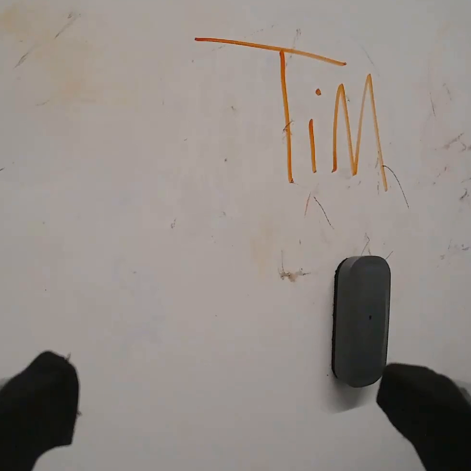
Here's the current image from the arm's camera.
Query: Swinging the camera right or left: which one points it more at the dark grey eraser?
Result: right
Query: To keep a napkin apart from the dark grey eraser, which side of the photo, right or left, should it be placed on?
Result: left
